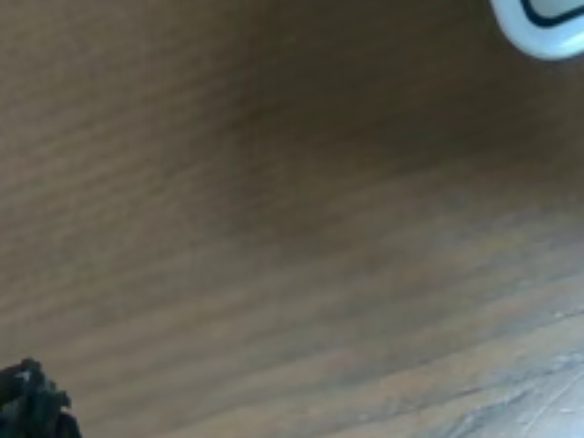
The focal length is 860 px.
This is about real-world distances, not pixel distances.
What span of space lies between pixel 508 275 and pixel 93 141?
4.08 inches

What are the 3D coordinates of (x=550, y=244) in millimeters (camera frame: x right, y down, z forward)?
(59, 6, 190)

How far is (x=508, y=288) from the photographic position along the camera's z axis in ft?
0.632

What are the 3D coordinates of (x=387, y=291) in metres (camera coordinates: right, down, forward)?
(0.022, 0.017, 0.200)

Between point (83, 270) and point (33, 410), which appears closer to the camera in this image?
point (33, 410)

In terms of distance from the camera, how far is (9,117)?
22.3 centimetres

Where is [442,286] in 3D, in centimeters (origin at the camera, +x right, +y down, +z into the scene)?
(3.5, 1.5, 19.7)

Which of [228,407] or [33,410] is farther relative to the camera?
[228,407]

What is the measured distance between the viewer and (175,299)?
21.3cm

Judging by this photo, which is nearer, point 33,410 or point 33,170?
point 33,410

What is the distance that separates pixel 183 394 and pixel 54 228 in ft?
0.165

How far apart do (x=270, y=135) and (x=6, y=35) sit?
0.232 ft

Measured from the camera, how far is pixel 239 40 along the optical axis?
208 mm

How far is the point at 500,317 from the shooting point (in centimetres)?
19.3

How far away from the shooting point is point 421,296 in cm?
19.8

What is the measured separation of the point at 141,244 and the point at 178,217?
11 millimetres

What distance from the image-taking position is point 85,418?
0.219 metres

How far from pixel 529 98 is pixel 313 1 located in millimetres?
56

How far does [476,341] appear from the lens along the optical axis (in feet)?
0.639

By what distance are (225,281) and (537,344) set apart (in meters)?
0.074

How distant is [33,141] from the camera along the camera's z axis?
0.222 meters
